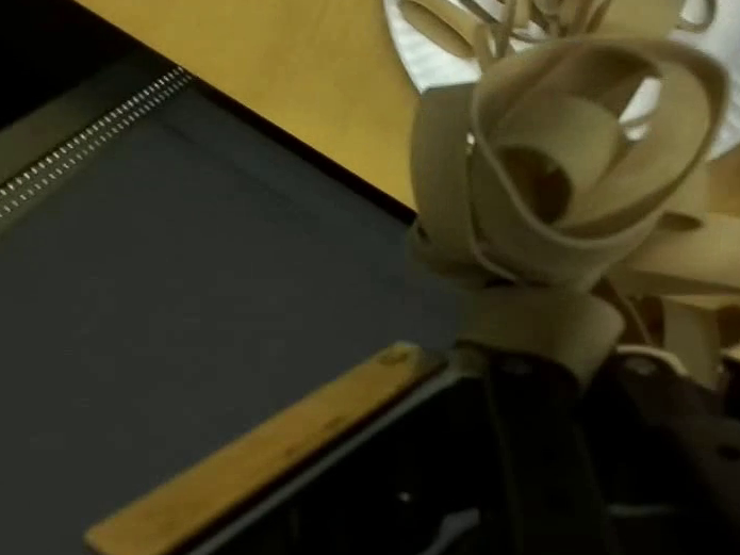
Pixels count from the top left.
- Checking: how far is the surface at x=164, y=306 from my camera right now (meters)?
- Approx. 0.470 meters
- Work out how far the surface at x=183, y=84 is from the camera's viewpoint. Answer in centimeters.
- Approx. 54.5 centimeters
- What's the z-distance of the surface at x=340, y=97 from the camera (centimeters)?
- Approx. 49.7 centimeters
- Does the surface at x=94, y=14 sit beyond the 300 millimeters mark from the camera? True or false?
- True
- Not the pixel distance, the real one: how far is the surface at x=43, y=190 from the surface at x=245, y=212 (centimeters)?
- Approx. 12.4 centimeters
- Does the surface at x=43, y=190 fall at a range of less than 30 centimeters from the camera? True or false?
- False
